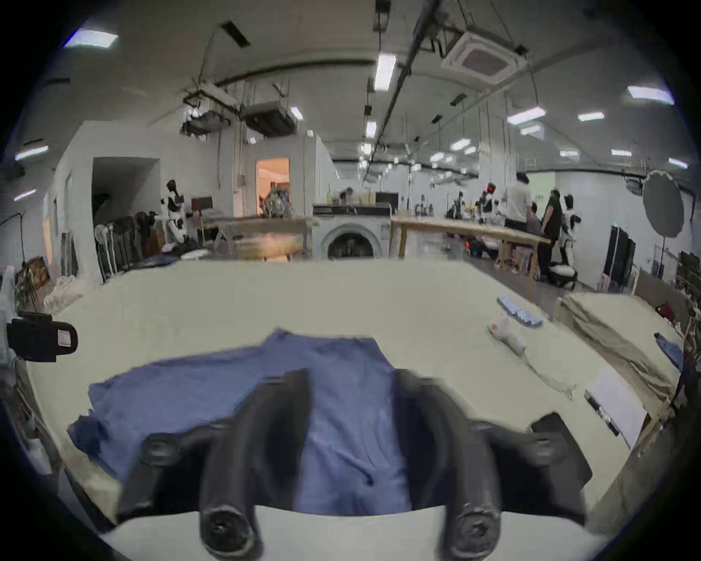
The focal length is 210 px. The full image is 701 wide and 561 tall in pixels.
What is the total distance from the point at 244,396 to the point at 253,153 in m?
7.344

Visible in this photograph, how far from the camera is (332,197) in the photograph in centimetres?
709.8

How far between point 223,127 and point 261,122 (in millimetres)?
1419

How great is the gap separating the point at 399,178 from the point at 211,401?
8.832 metres

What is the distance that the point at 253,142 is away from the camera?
529.9 cm

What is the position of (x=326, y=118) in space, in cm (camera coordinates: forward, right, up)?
(685.9, -96.4, 668.9)

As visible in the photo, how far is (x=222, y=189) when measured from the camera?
16.732 ft

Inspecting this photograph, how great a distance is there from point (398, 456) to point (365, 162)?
9.191 metres

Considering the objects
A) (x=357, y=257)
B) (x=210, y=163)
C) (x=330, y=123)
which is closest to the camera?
(x=357, y=257)

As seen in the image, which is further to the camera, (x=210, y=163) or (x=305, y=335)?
(x=210, y=163)

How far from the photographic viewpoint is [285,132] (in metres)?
5.115

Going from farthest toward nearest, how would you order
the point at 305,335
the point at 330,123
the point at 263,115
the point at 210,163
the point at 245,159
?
1. the point at 330,123
2. the point at 245,159
3. the point at 210,163
4. the point at 263,115
5. the point at 305,335

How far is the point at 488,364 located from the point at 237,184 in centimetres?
695.7

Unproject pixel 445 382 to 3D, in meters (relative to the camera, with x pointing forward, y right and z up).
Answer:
(0.320, 0.172, -0.183)

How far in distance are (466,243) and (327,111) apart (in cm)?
748.6

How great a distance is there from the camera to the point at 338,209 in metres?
1.455

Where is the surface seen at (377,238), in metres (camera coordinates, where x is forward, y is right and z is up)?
(1.536, 0.204, 0.318)

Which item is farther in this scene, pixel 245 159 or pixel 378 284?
pixel 245 159

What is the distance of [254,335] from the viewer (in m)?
0.442

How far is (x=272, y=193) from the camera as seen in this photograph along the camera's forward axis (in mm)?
1654

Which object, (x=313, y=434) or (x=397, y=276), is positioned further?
(x=397, y=276)

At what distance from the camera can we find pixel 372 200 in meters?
7.658

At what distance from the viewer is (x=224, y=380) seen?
30.4 centimetres
